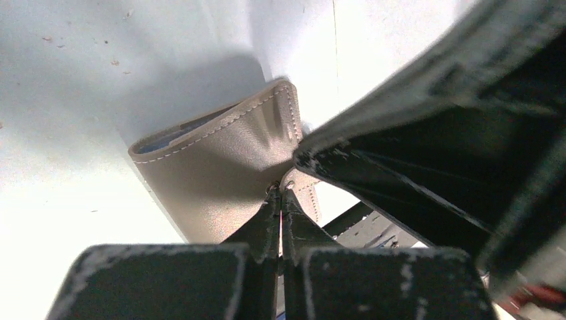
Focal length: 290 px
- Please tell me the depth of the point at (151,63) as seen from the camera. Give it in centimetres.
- ~10.6 centimetres
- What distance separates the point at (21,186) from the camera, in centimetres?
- ~10.3 centimetres
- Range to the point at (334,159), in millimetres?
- ~113 millimetres
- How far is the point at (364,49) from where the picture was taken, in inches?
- ~6.1 inches
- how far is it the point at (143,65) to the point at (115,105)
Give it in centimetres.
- ~1.8 centimetres
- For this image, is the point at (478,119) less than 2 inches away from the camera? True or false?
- false
